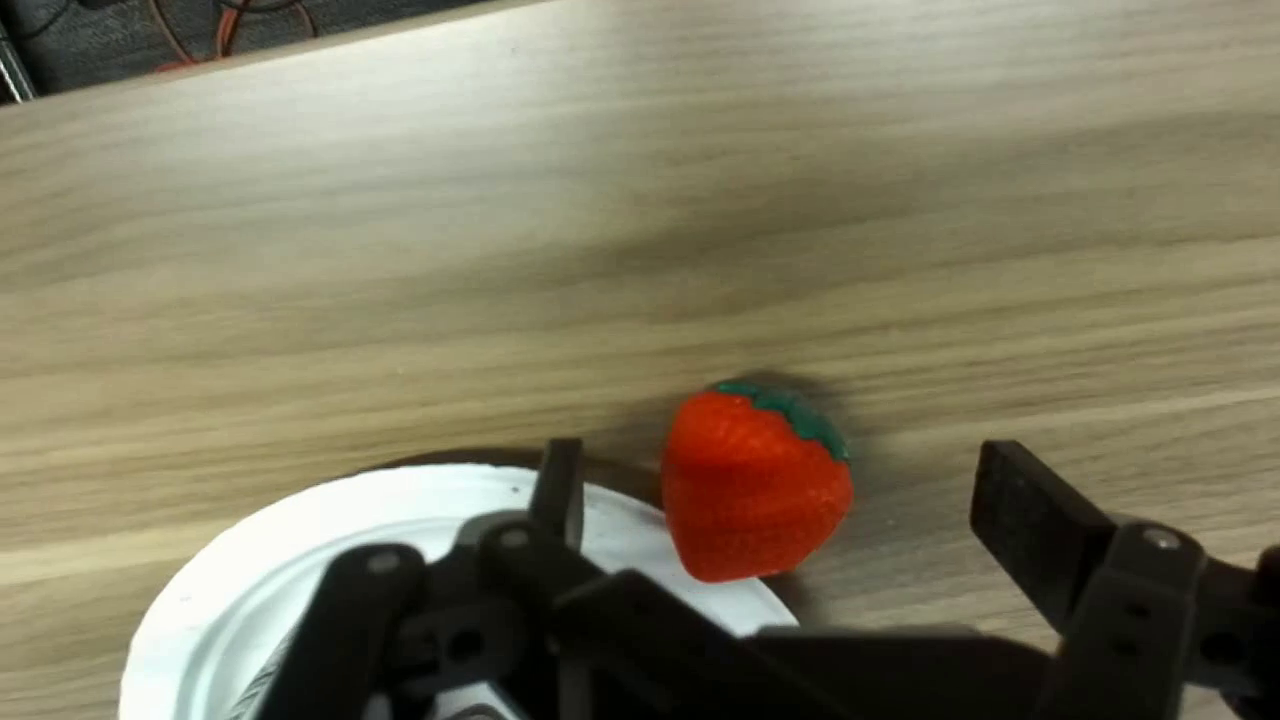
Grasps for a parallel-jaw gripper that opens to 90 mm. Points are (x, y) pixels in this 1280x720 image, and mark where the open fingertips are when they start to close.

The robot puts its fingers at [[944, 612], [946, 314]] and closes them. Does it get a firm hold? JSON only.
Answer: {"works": false, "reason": "misses"}

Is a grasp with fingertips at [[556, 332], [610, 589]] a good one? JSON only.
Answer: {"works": false, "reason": "misses"}

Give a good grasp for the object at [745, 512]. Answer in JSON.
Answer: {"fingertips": [[621, 479], [877, 422]]}

